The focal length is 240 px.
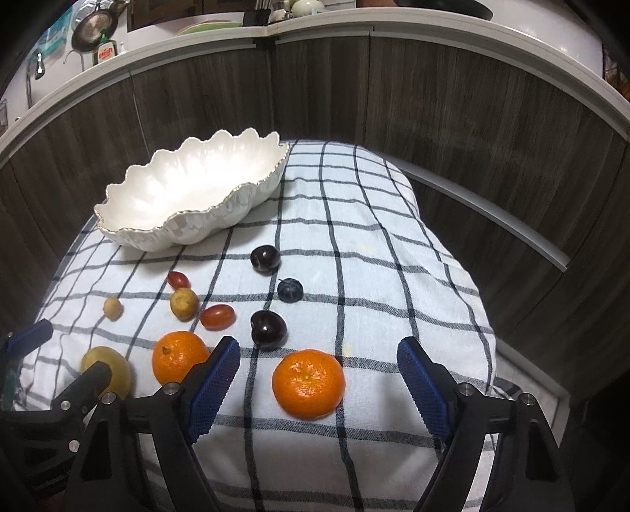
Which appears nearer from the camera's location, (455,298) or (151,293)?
(455,298)

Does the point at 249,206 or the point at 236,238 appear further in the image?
the point at 236,238

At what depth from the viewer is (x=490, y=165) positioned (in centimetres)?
36.3

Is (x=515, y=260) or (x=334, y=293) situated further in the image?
(x=515, y=260)

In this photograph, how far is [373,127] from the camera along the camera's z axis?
0.504 m

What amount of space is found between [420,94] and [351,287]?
45.3 centimetres

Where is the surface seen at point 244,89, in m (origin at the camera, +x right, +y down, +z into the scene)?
(-0.230, -0.565, 0.573)

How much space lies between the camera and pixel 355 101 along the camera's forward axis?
487 millimetres

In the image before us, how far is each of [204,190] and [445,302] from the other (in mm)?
354

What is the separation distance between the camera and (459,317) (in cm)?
17.5

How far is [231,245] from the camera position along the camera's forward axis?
25.2 centimetres

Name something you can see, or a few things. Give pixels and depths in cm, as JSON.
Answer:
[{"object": "blue berry", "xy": [290, 290], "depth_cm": 19.6}, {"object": "orange", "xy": [308, 384], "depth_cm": 12.3}]

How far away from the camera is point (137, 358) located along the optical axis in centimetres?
15.7

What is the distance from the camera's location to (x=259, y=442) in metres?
0.124

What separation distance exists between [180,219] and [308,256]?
12.6 cm

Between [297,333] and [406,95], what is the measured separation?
0.517m

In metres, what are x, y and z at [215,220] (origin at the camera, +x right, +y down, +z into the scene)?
(-0.100, -0.049, 0.218)

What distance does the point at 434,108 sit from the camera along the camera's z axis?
0.373 metres
